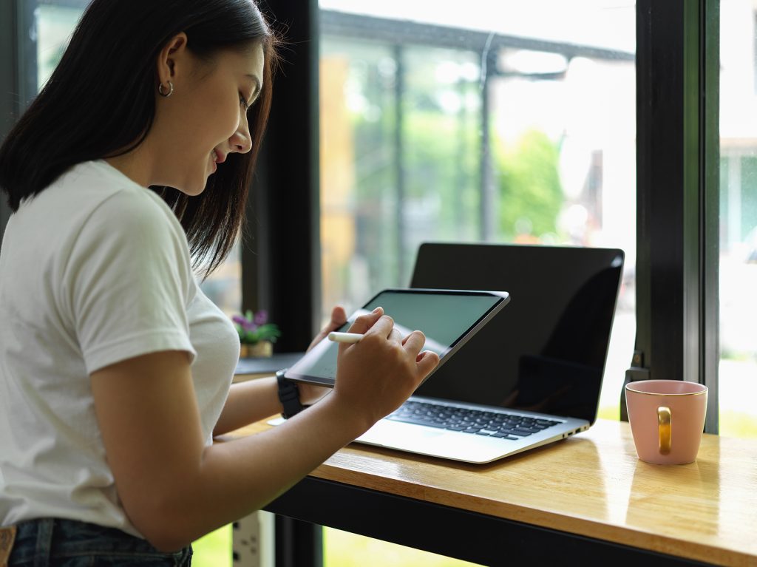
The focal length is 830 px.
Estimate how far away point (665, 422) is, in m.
1.04
